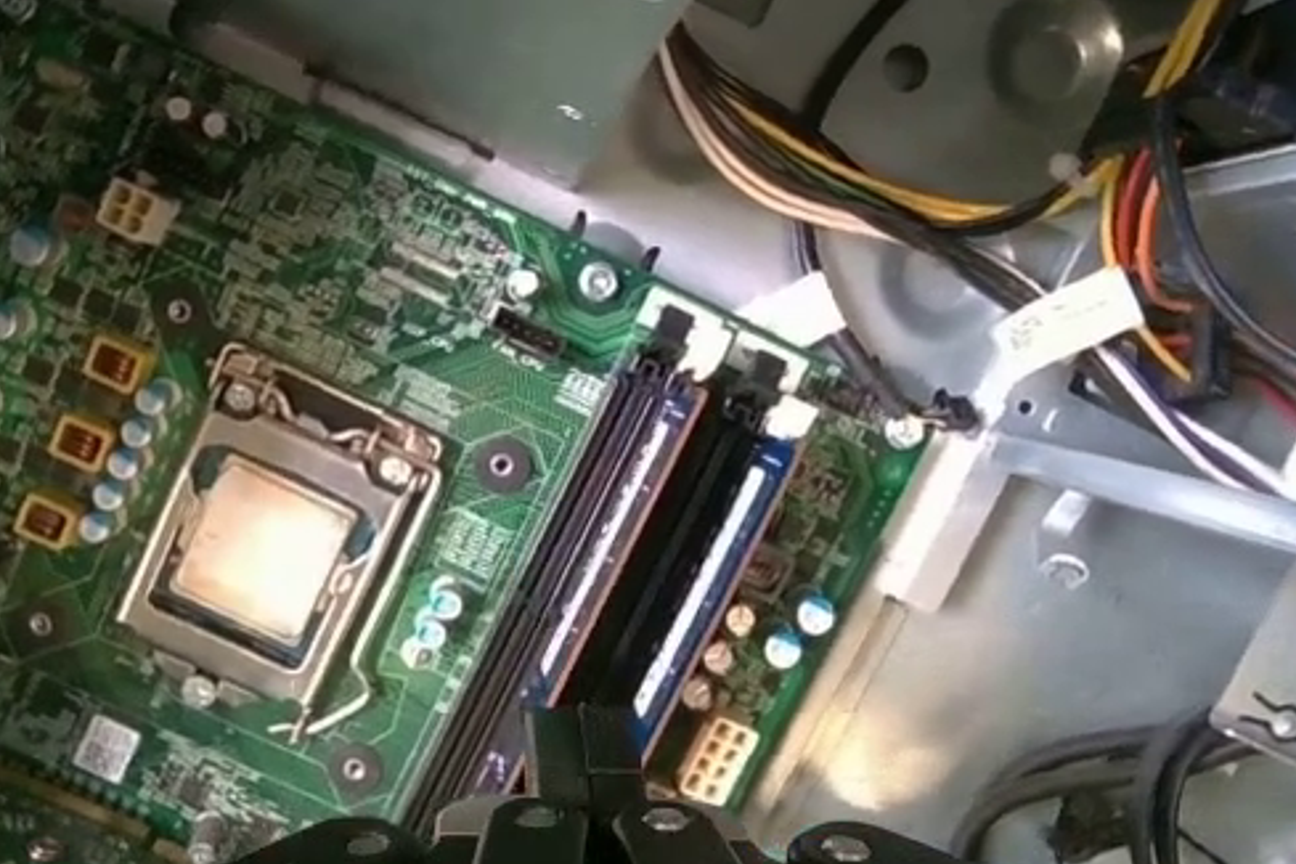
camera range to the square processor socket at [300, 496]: 21.9 cm
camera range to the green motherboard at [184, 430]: 22.0 cm
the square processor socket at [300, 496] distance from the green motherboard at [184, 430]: 2.8 cm
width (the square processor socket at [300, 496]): 5.1 cm
